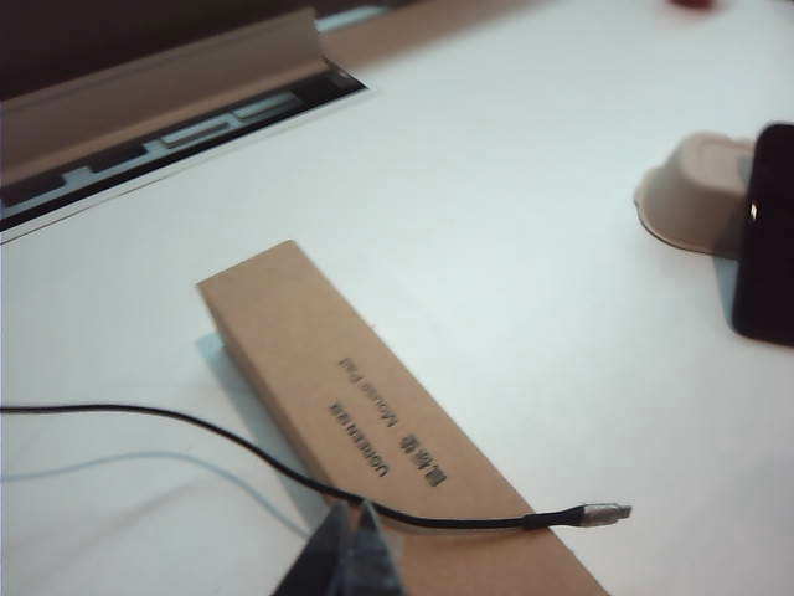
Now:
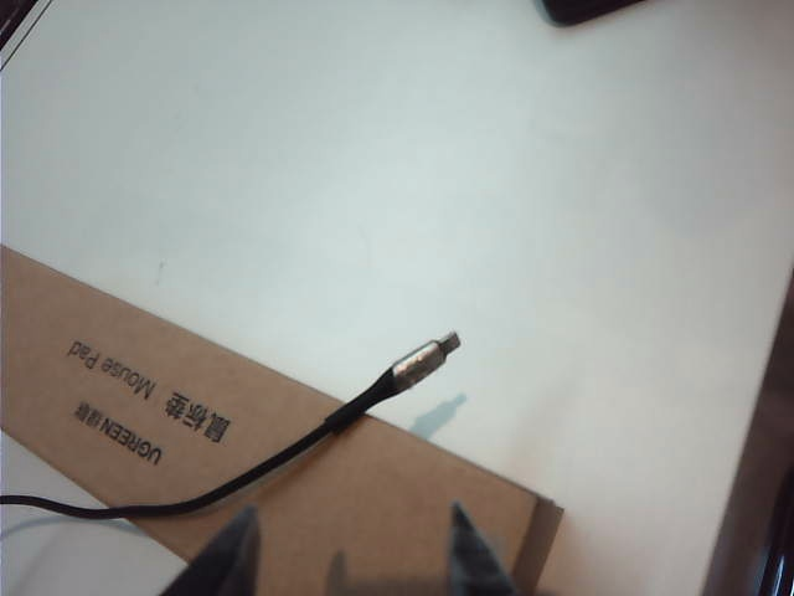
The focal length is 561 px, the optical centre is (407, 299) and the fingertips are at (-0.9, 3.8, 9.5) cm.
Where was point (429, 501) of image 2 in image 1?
out of view
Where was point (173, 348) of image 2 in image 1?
[418, 403]
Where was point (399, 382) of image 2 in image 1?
[584, 519]
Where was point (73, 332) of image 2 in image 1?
[347, 350]
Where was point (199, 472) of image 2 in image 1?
[411, 500]
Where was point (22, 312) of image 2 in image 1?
[312, 315]
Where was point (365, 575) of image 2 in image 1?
out of view
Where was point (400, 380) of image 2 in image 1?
[585, 518]
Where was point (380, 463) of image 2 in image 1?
[550, 568]
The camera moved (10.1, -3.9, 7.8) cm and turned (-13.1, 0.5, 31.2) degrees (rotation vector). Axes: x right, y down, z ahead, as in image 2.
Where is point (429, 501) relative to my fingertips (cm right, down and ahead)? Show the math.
Match in image 1: out of view, so can't triangulate
Depth by eye ~ 16.6 cm
Right of the camera = (x - centre x) * depth / focal length = (429 - 407) * 16.6 / 561 = 0.7 cm
Down from the camera = (y - centre y) * depth / focal length = (501 - 299) * 16.6 / 561 = 6.0 cm
From the fingertips = (right, down, depth) - fingertips = (0.7, 6.0, 16.6) - (-0.9, 3.8, 9.5) = (1.6, 2.2, 7.1) cm
Between the fingers? no
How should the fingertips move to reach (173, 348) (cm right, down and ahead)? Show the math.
Match in image 1: (418, 403)
Lens distortion: small
Corrected for the turn = (418, 403) rotated by (13.1, -0.5, -31.2) degrees = (431, 261)
Parallax in x = 431 - 173 = 258 px
Pixels from centre = 431 - 407 = 24 px
Depth = (focal length * move right - pixels from centre * move ahead) / parallax = (561 * 10.1 - 24 * 7.8) / 258 = (5666.1 - 187.2) / 258 = 5478.9 / 258 = 21.2 cm
Right of the camera = (x - centre x) * depth / focal length = (173 - 407) * 21.2 / 561 = -8.8 cm
Down from the camera = (y - centre y) * depth / focal length = (348 - 299) * 21.2 / 561 = 1.9 cm
From the fingertips = (right, down, depth) - fingertips = (-8.8, 1.9, 21.2) - (-0.9, 3.8, 9.5) = (-7.9, -1.9, 11.7) cm
Between the fingers? no
